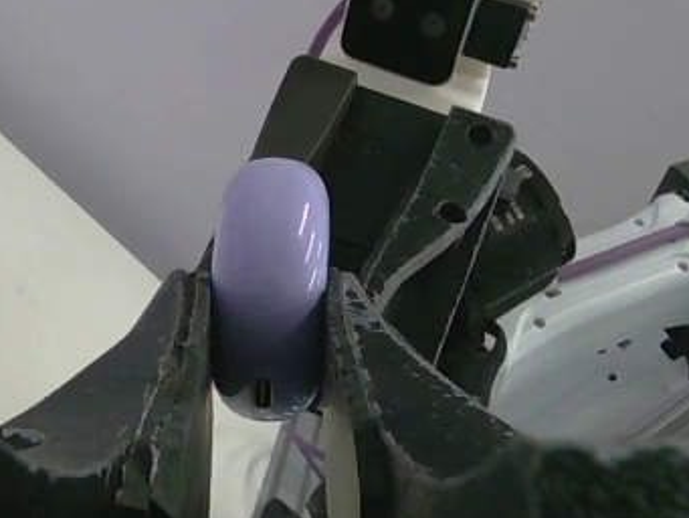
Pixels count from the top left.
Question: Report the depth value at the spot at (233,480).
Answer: 66.4 centimetres

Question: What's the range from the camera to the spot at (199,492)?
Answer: 10.2 centimetres

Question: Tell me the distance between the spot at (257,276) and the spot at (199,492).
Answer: 4.0 centimetres

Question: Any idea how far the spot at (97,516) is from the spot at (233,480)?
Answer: 64.2 centimetres

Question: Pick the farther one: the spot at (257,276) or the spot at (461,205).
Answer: The spot at (461,205)

